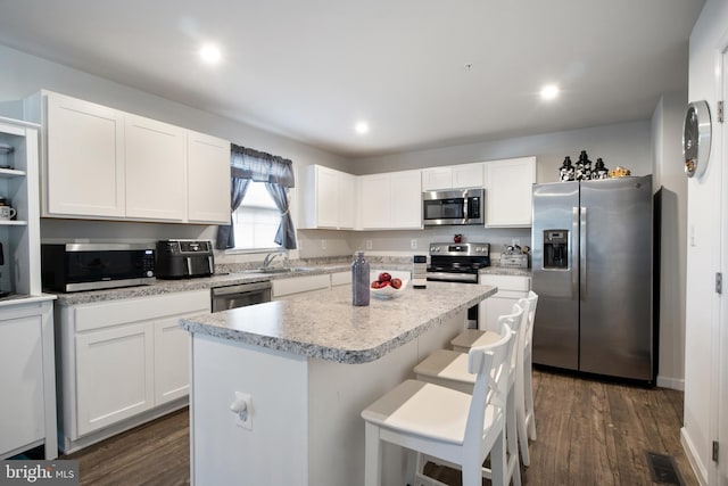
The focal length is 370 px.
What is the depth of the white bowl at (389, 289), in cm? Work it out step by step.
Opposite edges: (370, 289), (408, 282)
Physical size ~ 20.6 cm
Size in pixels = sqrt((408 - 370)**2 + (289 - 282)**2) = 39 px
Distance = focal length * physical size / size in pixels = 370 * 20.6 / 39 = 195.4 cm
